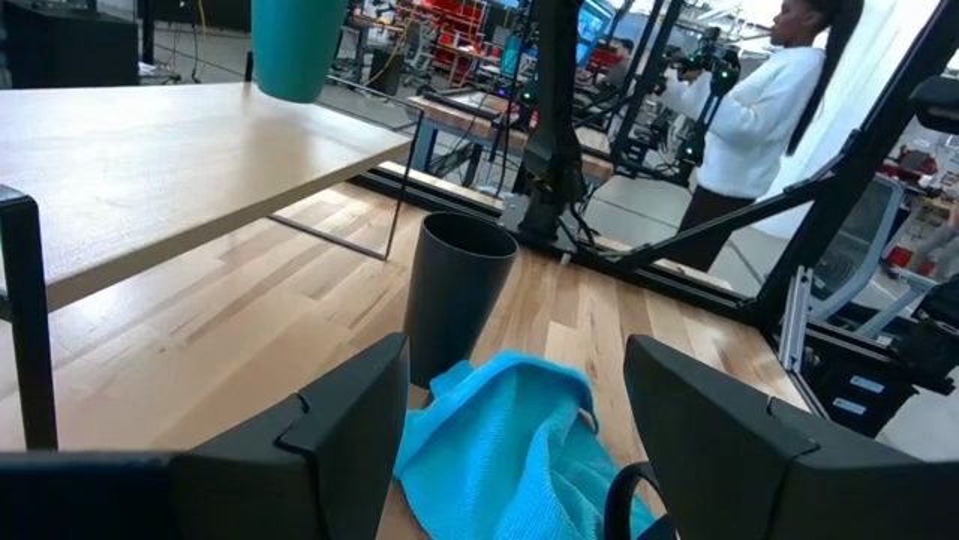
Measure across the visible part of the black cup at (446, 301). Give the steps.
Physical size ≈ 6.5 cm
Edges: (410, 292), (489, 313)
Size in the image = √((489 − 410)² + (313 − 292)²) = 82 px
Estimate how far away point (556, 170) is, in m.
0.728
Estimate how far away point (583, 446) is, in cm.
38.2
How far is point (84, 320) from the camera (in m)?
0.357
